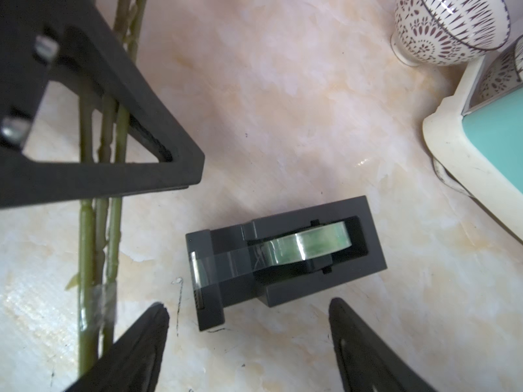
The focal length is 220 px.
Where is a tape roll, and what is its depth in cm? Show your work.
Position in the image: (324, 240)
Edges: (191, 271), (349, 238)
Span in the image = sqrt((349 - 191)^2 + (271 - 238)^2) = 161 px
Real span ≈ 8.4 cm
Depth = focal length * real span / span in the image = 220 * 8.4 / 161 = 11.5 cm
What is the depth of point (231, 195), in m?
0.179
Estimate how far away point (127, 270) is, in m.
0.150
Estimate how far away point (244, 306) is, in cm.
16.2
